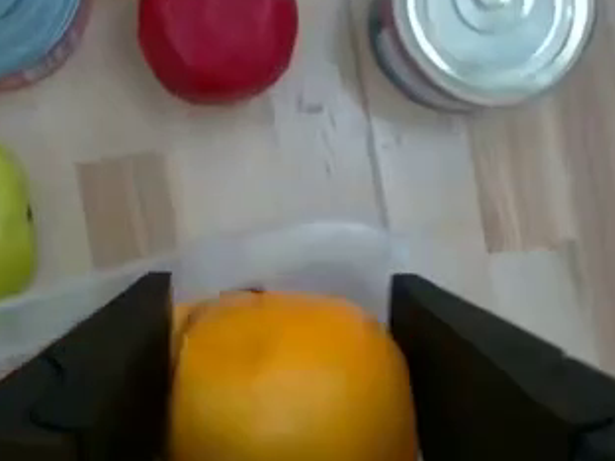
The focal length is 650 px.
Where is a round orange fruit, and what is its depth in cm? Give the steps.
Position in the image: (287, 412)
Opposite edges: (169, 417), (414, 417)
Size in the image = 414 - 169 = 245 px
Actual size ~ 3.4 cm
Depth = focal length * actual size / size in the image = 650 * 3.4 / 245 = 9.0 cm
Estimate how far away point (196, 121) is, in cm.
28.6
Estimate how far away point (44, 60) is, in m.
0.26
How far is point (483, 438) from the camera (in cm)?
7.5
